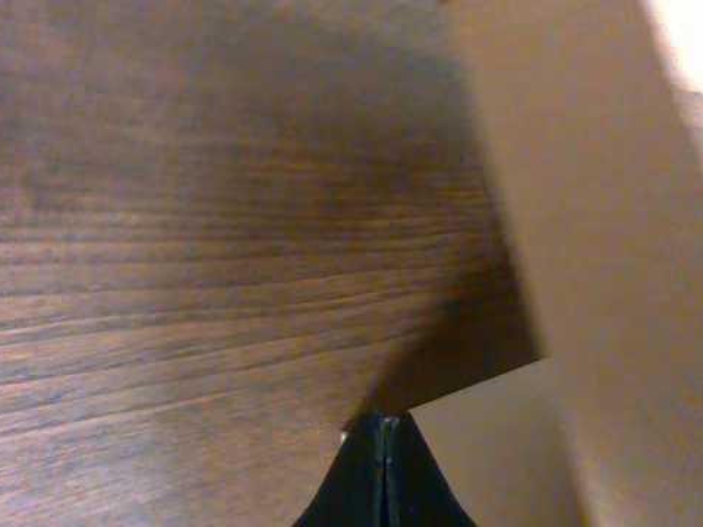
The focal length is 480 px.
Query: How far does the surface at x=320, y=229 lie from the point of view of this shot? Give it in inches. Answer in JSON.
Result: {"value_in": 5.8}
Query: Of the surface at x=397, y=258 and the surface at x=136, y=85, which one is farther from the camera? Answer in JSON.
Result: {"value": "surface at x=397, y=258"}
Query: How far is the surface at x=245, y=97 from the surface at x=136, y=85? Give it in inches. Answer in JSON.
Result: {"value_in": 1.0}
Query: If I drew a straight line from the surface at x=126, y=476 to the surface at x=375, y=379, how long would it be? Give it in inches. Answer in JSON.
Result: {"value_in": 3.1}
